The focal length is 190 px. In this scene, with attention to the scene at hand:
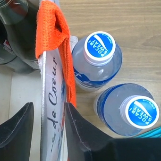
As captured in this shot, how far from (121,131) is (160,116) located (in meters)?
0.20

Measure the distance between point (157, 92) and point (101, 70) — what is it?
21.6 cm

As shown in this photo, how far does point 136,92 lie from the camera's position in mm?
205

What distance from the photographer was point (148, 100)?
0.575 ft

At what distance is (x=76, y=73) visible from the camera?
236 mm

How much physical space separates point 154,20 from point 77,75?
0.823 ft

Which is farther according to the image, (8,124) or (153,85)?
(153,85)

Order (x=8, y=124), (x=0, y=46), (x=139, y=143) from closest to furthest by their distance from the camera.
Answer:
(x=139, y=143) → (x=8, y=124) → (x=0, y=46)

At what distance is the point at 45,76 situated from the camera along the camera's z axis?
5.19 inches

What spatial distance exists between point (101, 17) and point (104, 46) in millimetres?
244

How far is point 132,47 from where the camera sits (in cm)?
39.3

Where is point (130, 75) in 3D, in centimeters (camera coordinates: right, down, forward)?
(9.8, -1.0, 38.7)

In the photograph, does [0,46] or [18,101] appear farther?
[18,101]

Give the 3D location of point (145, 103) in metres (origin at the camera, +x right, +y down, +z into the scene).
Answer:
(0.058, 0.021, 0.175)

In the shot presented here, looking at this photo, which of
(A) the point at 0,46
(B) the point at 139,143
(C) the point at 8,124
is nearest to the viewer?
(B) the point at 139,143

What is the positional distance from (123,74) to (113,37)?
0.256 feet

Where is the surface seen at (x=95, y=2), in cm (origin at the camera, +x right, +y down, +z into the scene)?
(3.2, -16.9, 40.7)

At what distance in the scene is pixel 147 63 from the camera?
0.39m

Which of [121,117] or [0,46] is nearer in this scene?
[121,117]

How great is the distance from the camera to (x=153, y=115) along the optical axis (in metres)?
0.17

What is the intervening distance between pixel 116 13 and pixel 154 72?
0.14m

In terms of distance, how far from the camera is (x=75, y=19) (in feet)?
1.32

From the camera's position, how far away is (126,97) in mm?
200
